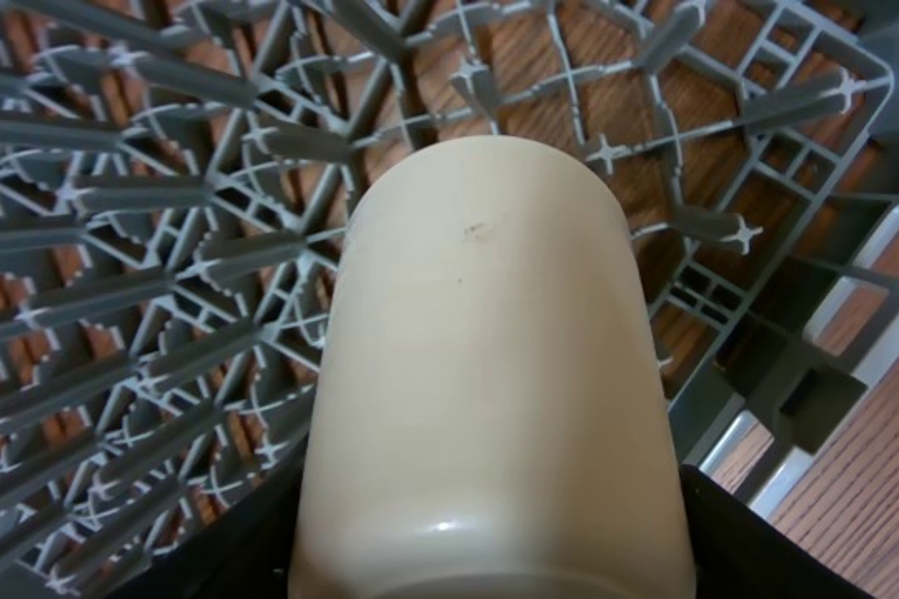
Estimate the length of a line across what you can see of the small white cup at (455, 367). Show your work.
Actual span: about 6.1 cm
Opposite edges: (322, 367), (658, 367)
Span in pixels = 658 - 322 = 336 px
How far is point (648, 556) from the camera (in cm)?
7.3
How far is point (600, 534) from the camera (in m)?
0.07
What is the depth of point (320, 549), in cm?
7.4
